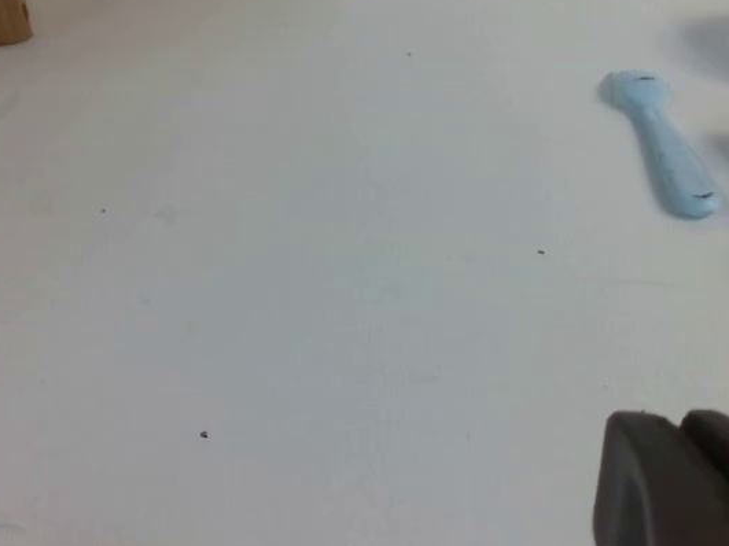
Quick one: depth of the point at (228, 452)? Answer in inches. Approximately 11.1 inches.
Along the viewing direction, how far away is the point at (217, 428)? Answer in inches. Close to 11.5 inches.
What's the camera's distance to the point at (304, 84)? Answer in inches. The point at (304, 84) sits about 20.6 inches away.
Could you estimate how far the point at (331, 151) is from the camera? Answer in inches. Maybe 17.7 inches.
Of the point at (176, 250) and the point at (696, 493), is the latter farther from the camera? No
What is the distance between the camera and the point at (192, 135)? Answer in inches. That's 18.3 inches.
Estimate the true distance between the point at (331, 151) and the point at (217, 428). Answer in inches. 8.0 inches
